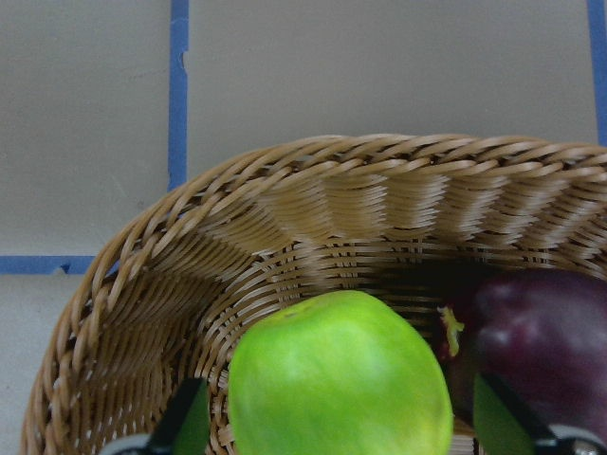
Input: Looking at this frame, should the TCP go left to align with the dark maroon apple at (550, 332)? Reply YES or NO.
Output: NO
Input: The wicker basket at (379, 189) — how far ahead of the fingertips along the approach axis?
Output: 2.6 cm
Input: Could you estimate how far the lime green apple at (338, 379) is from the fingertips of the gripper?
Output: 1.6 cm
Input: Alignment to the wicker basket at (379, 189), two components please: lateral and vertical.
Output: right by 1.8 cm; up by 7.2 cm
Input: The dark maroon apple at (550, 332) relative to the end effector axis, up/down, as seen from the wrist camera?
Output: up by 2.1 cm
